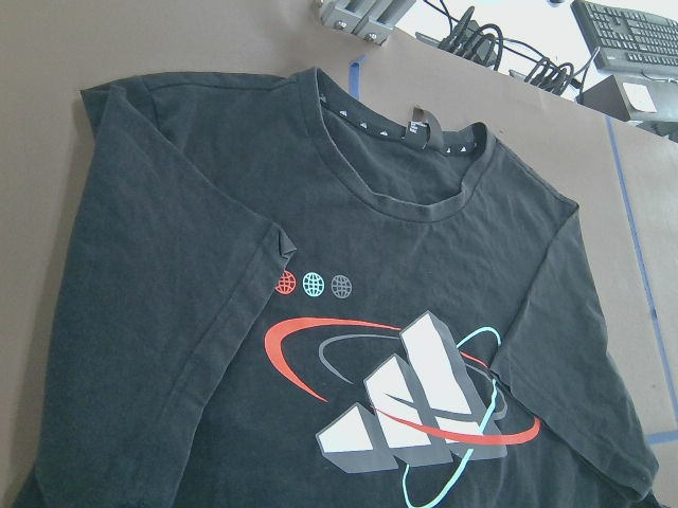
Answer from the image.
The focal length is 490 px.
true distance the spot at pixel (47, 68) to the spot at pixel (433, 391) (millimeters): 348
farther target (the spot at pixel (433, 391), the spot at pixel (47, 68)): spot at pixel (433, 391)
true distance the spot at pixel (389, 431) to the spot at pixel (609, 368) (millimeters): 251
